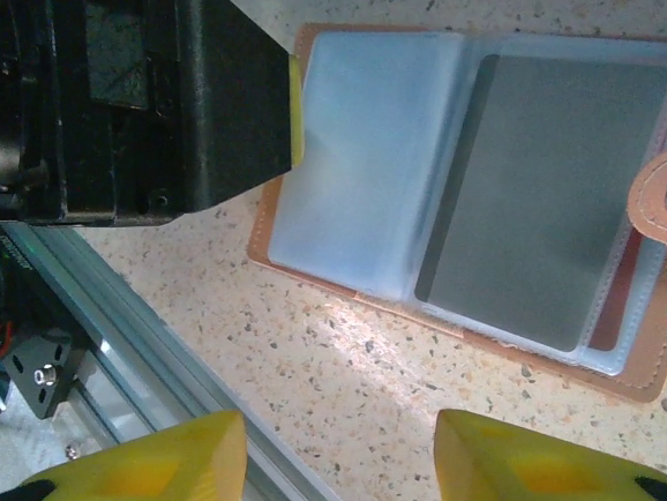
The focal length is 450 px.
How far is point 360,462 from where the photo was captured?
7.08 inches

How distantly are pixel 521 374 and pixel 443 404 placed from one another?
1.18 inches

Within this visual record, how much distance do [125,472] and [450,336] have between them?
0.121 metres

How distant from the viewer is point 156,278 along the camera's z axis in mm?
246

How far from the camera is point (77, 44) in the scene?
0.087 meters

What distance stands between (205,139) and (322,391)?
11.7 centimetres

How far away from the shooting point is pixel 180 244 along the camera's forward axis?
9.30 inches

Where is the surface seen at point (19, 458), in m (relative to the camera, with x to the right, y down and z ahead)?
(-0.226, 0.149, 0.315)

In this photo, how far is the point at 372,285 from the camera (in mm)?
168

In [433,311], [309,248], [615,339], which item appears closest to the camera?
[615,339]

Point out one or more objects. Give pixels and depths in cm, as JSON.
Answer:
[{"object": "speckled table", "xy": [424, 366], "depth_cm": 16.8}, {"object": "grey card", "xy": [551, 192], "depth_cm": 14.3}]

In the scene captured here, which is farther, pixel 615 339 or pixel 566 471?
pixel 615 339

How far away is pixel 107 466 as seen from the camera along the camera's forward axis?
6.7 centimetres

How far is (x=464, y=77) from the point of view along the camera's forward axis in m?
0.160

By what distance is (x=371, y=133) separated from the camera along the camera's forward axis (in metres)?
0.174

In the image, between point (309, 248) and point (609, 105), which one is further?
point (309, 248)

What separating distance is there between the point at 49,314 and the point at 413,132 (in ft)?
0.834

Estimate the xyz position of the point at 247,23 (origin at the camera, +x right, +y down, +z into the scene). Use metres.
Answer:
(-0.024, -0.064, 0.129)
